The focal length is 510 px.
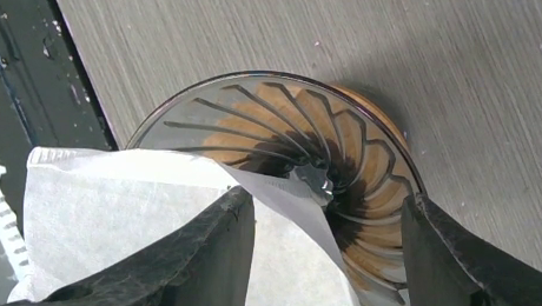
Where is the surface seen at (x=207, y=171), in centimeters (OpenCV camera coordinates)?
(-1.5, 0.4, 12.8)

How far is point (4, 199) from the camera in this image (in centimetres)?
44.2

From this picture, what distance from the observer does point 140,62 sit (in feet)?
1.28

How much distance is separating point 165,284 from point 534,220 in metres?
0.31

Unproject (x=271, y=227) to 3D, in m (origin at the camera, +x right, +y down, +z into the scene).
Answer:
(0.000, 0.018, 0.125)

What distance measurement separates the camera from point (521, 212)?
32.8 centimetres

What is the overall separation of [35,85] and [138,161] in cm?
31.9

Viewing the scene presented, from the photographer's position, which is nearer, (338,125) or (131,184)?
(131,184)

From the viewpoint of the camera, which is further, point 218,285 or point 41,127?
point 41,127

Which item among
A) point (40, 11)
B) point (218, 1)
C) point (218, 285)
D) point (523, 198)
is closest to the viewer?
point (218, 285)

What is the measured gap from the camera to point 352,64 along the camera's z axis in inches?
13.58

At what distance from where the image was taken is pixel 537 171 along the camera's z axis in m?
0.32

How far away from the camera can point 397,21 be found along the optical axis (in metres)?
0.33

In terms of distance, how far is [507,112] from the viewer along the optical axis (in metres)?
0.32

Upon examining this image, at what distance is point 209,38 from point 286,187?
9.94 inches

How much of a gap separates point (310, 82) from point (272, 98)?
0.61 inches

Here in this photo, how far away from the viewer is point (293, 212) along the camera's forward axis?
12.7 cm

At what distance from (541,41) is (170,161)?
0.27 meters

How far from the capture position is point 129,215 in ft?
0.47

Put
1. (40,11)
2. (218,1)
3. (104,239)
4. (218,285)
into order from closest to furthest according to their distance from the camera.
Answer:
(218,285)
(104,239)
(218,1)
(40,11)

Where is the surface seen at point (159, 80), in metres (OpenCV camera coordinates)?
(-0.081, -0.054, 0.389)

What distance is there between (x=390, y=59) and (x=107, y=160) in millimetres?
238

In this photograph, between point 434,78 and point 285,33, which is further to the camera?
point 285,33
